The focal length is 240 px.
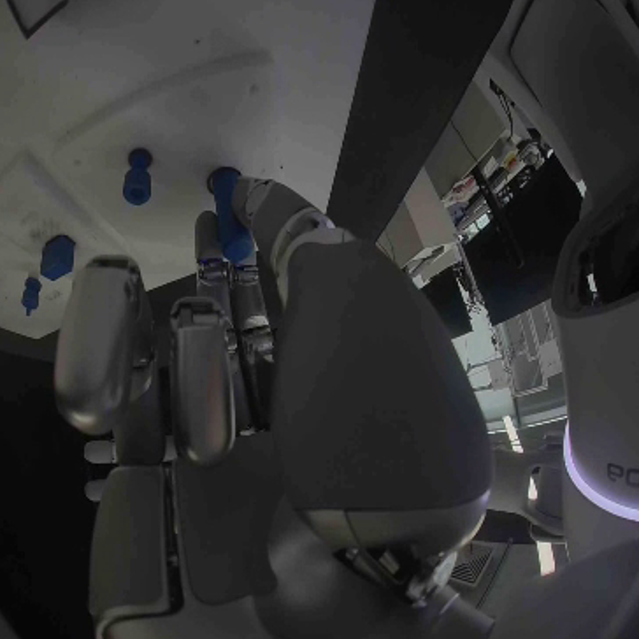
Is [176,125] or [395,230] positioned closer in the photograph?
[176,125]

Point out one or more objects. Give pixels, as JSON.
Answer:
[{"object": "task board", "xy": [143, 28]}]

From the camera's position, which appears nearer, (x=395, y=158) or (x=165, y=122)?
(x=165, y=122)

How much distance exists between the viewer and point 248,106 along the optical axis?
91mm

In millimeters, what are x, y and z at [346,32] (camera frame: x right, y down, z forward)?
(17, -107, 78)

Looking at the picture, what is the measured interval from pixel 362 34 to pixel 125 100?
11.4 centimetres

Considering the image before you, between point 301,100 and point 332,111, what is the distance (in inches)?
0.94

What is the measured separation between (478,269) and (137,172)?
131.5cm

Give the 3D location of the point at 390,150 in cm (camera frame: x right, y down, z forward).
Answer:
(6.3, -11.2, 17.4)

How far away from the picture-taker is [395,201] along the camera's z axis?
258 millimetres

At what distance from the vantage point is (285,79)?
0.294ft

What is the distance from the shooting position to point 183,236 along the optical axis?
15.5cm

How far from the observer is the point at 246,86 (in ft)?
0.269

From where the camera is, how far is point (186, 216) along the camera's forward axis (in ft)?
0.454

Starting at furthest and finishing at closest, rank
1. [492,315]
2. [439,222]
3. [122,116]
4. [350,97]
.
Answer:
[439,222]
[492,315]
[350,97]
[122,116]

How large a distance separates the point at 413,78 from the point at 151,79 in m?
0.150

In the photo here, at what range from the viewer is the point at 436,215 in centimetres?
153.1

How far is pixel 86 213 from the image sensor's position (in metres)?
0.088
